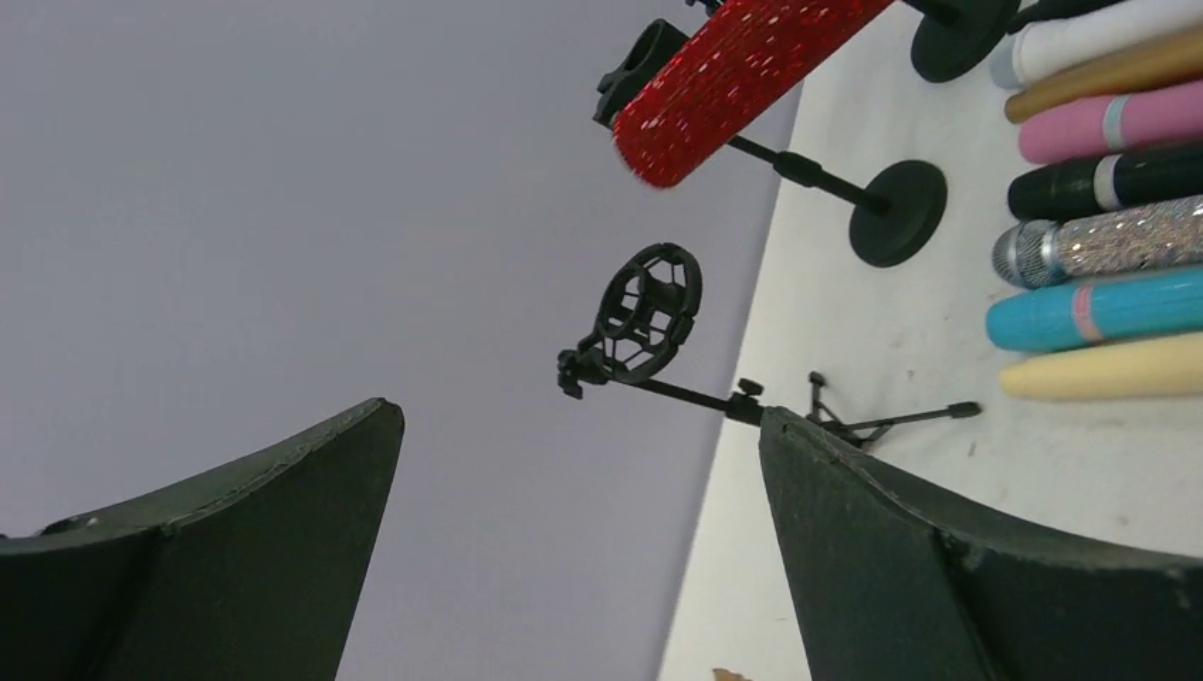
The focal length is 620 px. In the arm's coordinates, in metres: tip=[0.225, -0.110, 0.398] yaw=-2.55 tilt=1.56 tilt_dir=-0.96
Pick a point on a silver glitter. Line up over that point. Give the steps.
Silver glitter: pixel (1146, 237)
Going straight down, the gripper lands: right of the image
Gap right in the image ≈ 0.035 m (as if seen from straight overhead; perspective puts the point's pixel left of the landing spot)
Gap up in the image ≈ 0.208 m
Image right, in the arm's axes = (cos(yaw), sin(yaw)) = (cos(-2.55), sin(-2.55)) = (-0.830, -0.558)
Image up, in the arm's axes = (-sin(yaw), cos(yaw)) = (0.558, -0.830)
Move = gap right * image right + gap up * image up = 0.035 * (-0.830, -0.558) + 0.208 * (0.558, -0.830) = (0.087, -0.192) m
New position = tip + move = (0.225, -0.110) + (0.087, -0.192) = (0.312, -0.302) m
Length of the move = sqrt(0.087^2 + (-0.192)^2) = 0.211 m
Lined up to begin with (within 0.02 m)? 0.211 >= 0.02, so no
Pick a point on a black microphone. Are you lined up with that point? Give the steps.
Black microphone: pixel (1084, 187)
Going straight down, the gripper lands: right of the image
Gap right in the image ≈ 0.026 m (as if seen from straight overhead; perspective puts the point's pixel left of the landing spot)
Gap up in the image ≈ 0.267 m
Image right, in the arm's axes = (cos(yaw), sin(yaw)) = (cos(-2.55), sin(-2.55)) = (-0.830, -0.558)
Image up, in the arm's axes = (-sin(yaw), cos(yaw)) = (0.558, -0.830)
Move = gap right * image right + gap up * image up = 0.026 * (-0.830, -0.558) + 0.267 * (0.558, -0.830) = (0.127, -0.236) m
New position = tip + move = (0.225, -0.110) + (0.127, -0.236) = (0.352, -0.346) m
Length of the move = sqrt(0.127^2 + (-0.236)^2) = 0.268 m
Lined up (within 0.02 m)? 0.268 >= 0.02, so no
